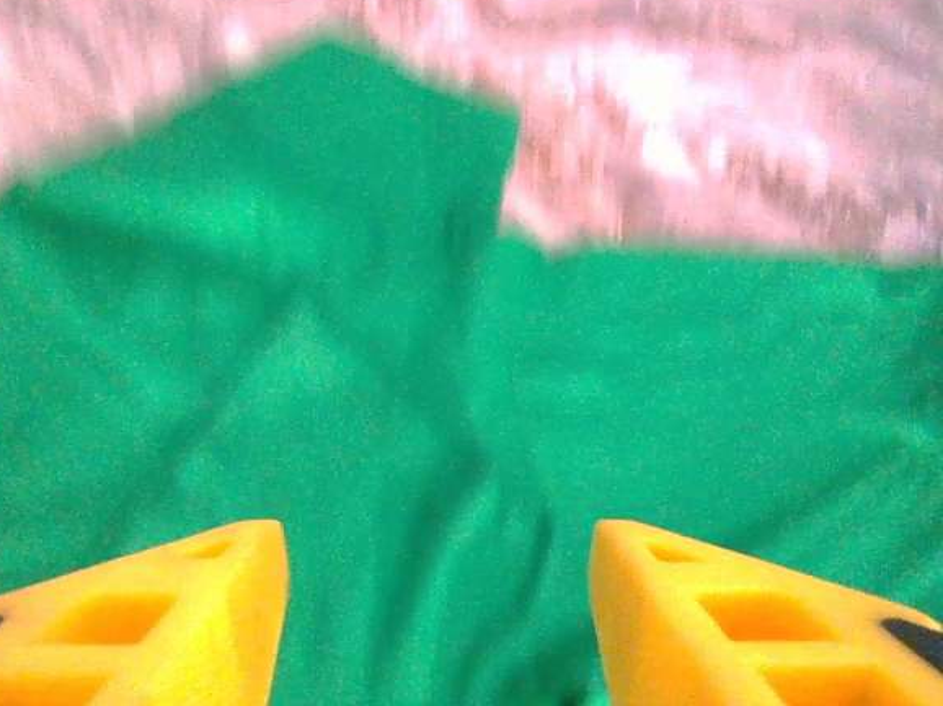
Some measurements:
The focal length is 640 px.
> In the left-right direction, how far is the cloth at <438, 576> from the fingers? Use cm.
0.1 cm right.
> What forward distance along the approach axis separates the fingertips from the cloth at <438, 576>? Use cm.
That'd be 11.9 cm.
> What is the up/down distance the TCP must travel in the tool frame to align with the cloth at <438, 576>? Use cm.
13.5 cm down relative to the gripper axis.
